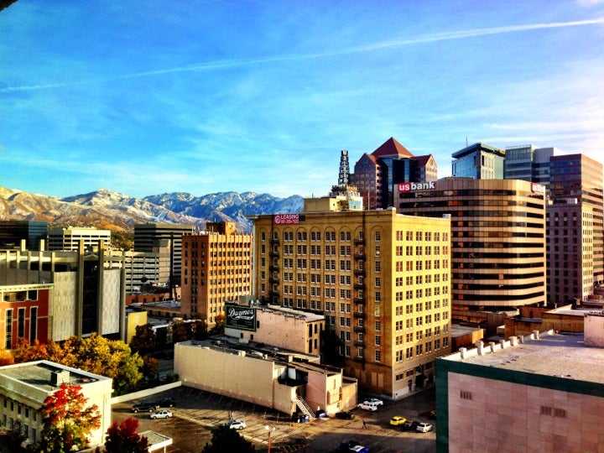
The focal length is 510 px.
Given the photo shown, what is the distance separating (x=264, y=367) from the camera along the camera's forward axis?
260 feet

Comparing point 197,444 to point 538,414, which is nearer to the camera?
point 538,414

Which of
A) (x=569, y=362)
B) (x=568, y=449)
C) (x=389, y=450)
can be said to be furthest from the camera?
(x=389, y=450)

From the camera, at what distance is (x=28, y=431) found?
5931cm

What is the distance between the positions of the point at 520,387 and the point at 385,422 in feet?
108

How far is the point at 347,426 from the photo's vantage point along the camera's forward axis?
2867 inches

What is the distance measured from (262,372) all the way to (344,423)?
48.3 ft

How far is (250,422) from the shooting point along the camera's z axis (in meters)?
72.9

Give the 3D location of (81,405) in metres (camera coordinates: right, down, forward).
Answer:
(-24.31, 19.77, 56.59)

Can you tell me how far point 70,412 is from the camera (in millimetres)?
55000

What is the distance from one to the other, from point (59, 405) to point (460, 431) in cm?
4106

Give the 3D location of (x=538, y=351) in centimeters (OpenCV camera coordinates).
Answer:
(2779, 1461, 6012)

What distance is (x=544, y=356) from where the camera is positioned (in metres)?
56.8

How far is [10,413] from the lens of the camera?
206 feet

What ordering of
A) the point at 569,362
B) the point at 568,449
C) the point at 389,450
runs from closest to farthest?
the point at 568,449
the point at 569,362
the point at 389,450

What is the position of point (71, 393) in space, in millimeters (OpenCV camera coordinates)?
(-24930, 18118, 55500)

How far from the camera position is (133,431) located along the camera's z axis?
51875mm

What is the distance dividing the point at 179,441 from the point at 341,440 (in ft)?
67.9

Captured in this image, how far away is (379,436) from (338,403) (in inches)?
422

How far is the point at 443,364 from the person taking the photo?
50.6 meters

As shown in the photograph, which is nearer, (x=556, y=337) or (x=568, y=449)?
(x=568, y=449)

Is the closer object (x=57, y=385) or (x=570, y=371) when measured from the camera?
(x=570, y=371)

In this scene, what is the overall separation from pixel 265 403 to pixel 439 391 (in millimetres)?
37083
